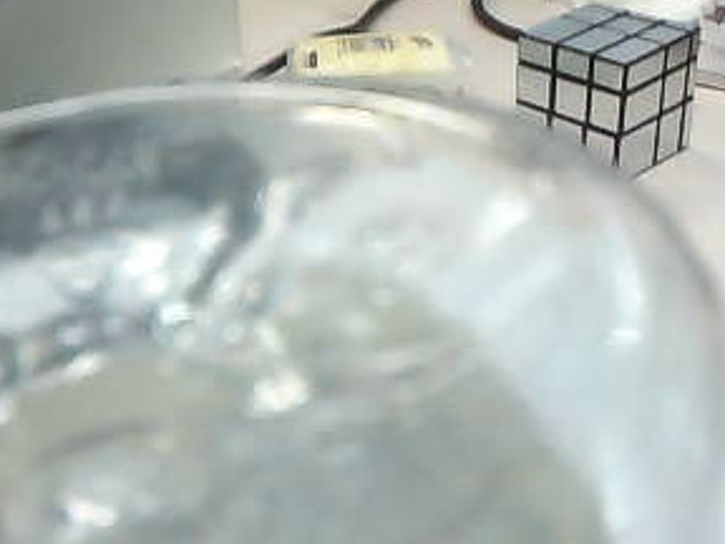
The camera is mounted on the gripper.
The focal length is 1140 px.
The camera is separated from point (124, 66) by 55.4 centimeters.
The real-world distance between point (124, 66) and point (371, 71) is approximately 12.0 centimeters.
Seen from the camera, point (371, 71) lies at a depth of 54.2 centimeters.
